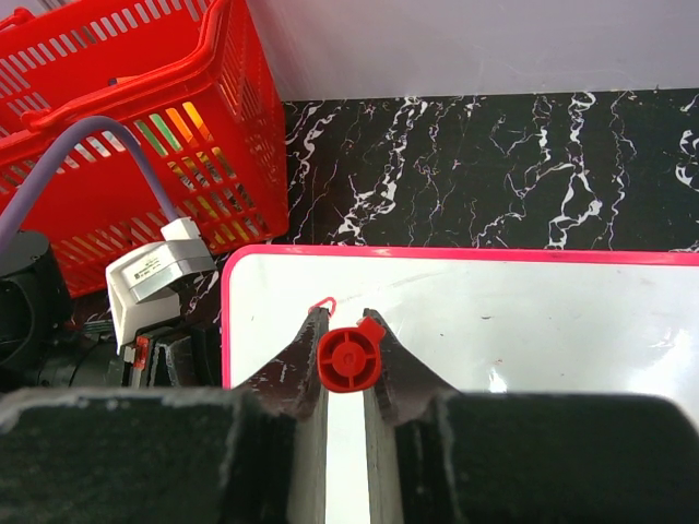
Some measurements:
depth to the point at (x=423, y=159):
53.0cm.
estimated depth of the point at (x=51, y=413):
3.3cm.
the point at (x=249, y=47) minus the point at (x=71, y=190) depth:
9.1cm.
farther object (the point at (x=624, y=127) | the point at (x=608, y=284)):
The point at (x=624, y=127).
